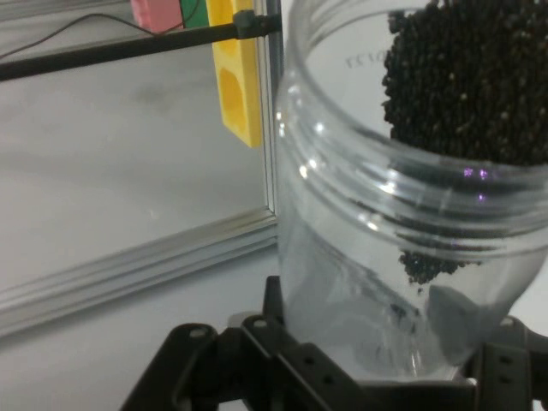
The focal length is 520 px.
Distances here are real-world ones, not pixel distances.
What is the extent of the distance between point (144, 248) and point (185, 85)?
1.033 meters

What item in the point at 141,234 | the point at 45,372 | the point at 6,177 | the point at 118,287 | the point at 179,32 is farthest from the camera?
the point at 6,177

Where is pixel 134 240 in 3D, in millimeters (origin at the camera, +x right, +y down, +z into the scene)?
(-295, 74, 1092)

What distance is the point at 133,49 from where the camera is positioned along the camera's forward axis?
67.8 centimetres

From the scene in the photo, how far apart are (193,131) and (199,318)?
77.7 centimetres

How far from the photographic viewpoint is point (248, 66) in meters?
0.899

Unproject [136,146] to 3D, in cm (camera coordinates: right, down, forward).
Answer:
(-38.4, -16.3, 145.2)

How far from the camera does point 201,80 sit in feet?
6.204

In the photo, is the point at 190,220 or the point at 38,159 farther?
the point at 38,159

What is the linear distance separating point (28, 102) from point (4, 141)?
0.299 meters

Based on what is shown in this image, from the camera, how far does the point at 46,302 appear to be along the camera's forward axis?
89.6 centimetres

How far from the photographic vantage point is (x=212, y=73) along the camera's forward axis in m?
1.951

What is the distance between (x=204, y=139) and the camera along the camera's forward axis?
1.487 meters

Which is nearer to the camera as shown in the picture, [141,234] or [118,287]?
[118,287]

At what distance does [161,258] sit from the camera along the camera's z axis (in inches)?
37.22

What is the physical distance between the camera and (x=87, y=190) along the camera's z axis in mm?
1262

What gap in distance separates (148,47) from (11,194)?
757 millimetres

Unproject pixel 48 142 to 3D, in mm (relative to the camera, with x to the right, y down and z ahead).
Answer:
(-640, -177, 1482)

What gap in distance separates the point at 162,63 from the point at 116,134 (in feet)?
2.093

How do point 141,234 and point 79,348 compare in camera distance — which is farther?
point 141,234

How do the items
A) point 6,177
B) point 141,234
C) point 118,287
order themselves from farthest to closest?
point 6,177
point 141,234
point 118,287

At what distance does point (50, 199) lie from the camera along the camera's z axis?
123.6 centimetres

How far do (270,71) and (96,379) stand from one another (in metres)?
0.561
